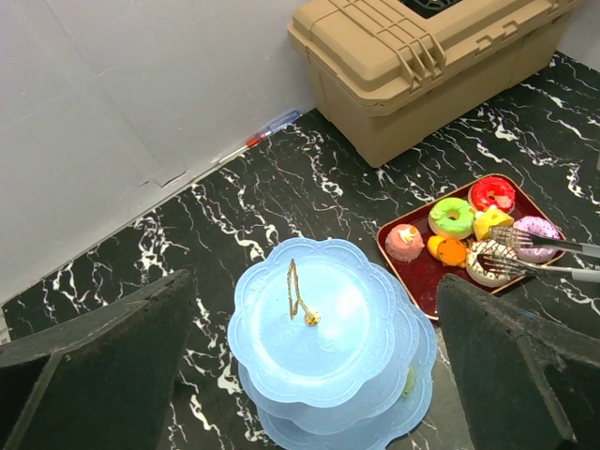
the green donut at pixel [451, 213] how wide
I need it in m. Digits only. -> 0.062
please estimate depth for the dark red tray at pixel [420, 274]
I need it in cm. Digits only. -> 59.7
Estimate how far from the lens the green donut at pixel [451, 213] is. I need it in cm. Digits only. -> 61.8
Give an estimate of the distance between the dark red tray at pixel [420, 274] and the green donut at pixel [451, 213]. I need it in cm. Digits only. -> 10.7
